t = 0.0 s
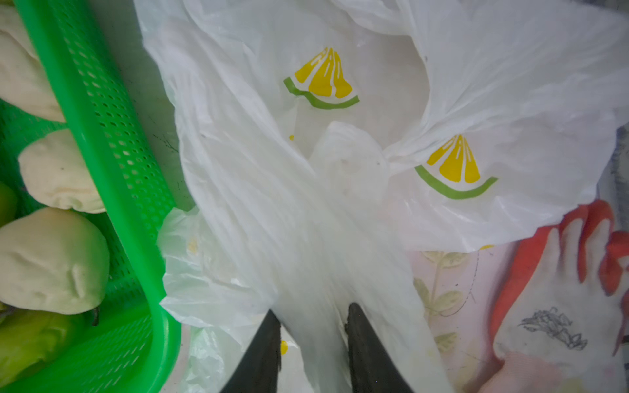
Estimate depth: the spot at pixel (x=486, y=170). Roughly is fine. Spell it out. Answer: Six inches
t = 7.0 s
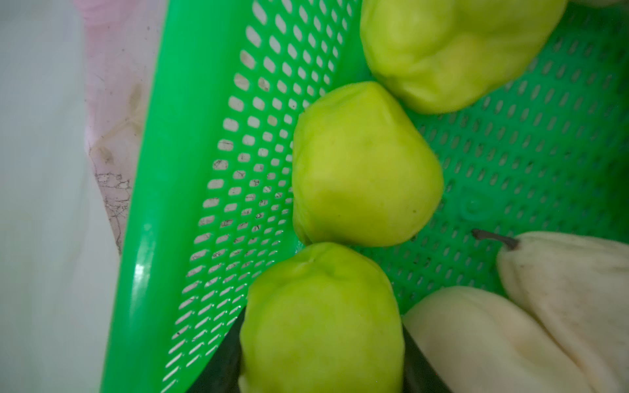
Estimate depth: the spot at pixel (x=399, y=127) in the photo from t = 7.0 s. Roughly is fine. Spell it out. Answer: Three inches
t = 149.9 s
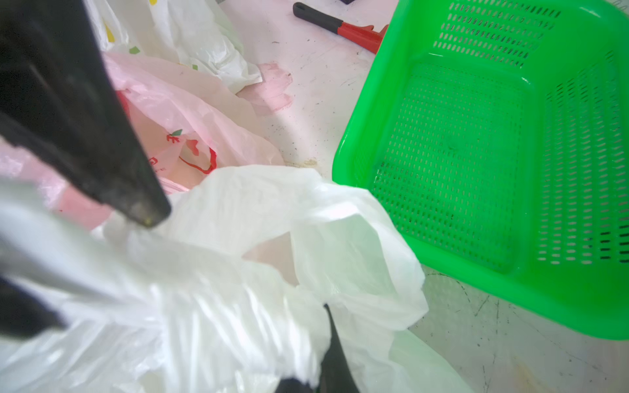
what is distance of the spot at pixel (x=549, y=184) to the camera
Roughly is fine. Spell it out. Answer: Ten inches
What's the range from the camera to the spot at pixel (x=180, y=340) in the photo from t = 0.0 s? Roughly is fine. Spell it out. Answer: Five inches
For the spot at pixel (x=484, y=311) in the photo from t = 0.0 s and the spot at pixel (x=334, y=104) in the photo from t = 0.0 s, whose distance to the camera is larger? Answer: The spot at pixel (x=484, y=311) in the photo from t = 0.0 s
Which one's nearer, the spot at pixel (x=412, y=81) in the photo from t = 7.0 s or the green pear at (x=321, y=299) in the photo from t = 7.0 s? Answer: The green pear at (x=321, y=299) in the photo from t = 7.0 s
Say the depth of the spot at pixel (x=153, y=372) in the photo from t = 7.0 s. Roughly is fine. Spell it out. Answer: Four inches
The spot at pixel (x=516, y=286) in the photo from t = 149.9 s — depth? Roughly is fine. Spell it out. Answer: Six inches
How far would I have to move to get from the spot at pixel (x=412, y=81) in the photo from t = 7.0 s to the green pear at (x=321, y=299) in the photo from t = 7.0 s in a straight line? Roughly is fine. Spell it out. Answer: Three inches
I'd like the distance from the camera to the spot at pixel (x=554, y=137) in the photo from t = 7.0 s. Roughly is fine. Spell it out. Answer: Five inches
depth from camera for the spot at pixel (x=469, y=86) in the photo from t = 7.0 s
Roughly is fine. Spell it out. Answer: Three inches
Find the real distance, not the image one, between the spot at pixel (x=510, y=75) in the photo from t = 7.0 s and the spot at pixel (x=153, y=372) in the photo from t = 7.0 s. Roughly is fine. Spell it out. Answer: Seven inches
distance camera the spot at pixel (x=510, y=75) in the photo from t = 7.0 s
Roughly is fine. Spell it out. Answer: Three inches
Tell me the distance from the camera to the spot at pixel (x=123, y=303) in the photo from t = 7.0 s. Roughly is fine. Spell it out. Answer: Three inches
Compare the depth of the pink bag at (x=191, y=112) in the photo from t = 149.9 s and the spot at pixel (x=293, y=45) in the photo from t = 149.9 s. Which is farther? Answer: The spot at pixel (x=293, y=45) in the photo from t = 149.9 s
